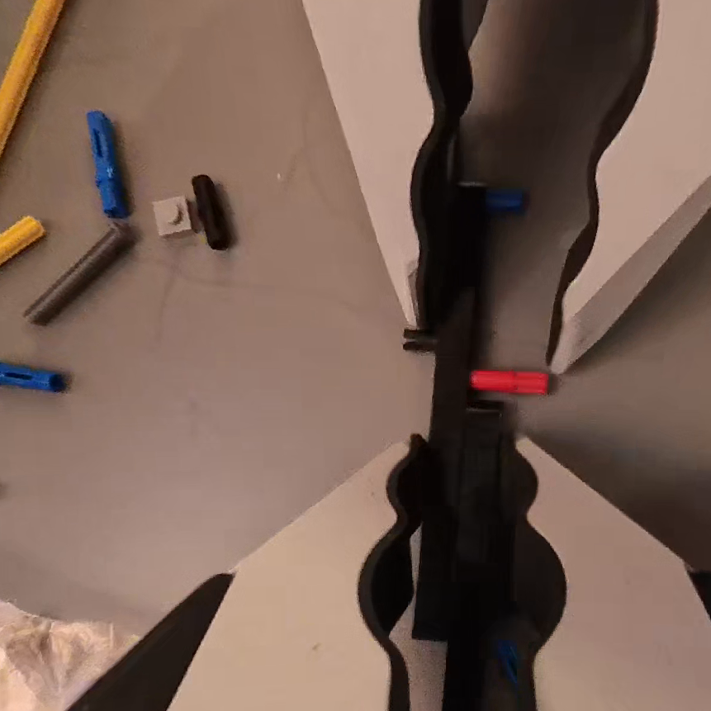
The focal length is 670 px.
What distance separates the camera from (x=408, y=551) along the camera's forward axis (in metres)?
0.102

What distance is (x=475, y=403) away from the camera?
0.500 feet

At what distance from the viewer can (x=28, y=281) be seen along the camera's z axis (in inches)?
7.37

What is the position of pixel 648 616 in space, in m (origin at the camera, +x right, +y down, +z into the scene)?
(0.038, 0.034, 0.076)

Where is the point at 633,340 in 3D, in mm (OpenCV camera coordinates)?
(64, -2, 148)

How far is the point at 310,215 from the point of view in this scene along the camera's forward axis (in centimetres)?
17.4

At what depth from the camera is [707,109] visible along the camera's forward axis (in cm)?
10.0

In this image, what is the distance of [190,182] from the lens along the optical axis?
0.600ft

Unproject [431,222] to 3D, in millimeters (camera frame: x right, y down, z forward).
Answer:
(16, -23, 135)

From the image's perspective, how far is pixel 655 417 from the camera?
143 millimetres

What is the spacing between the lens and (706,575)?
82 millimetres

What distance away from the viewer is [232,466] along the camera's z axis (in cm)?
16.4
